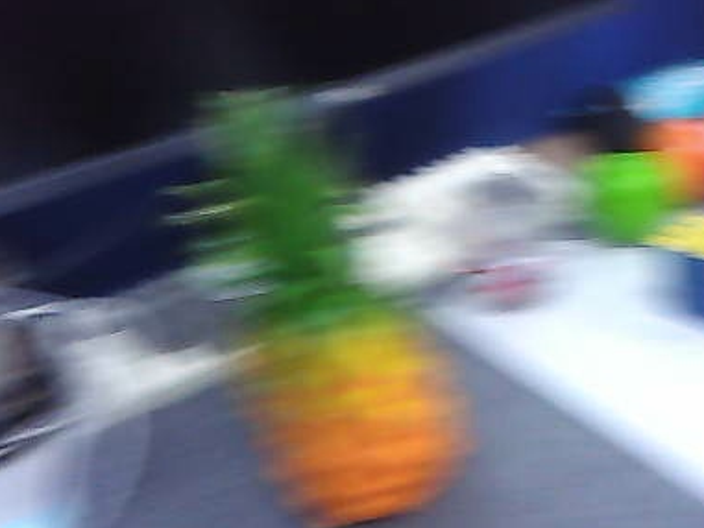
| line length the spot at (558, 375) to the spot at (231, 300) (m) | 0.262 |
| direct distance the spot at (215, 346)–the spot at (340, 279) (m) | 0.244 |
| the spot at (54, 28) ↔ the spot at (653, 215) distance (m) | 0.467 |
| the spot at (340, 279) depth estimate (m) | 0.415 |
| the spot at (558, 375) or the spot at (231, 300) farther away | spot at (231, 300) |
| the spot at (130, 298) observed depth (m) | 0.690 |
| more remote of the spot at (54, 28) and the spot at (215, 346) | spot at (215, 346) |
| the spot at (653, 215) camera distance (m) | 0.673 |
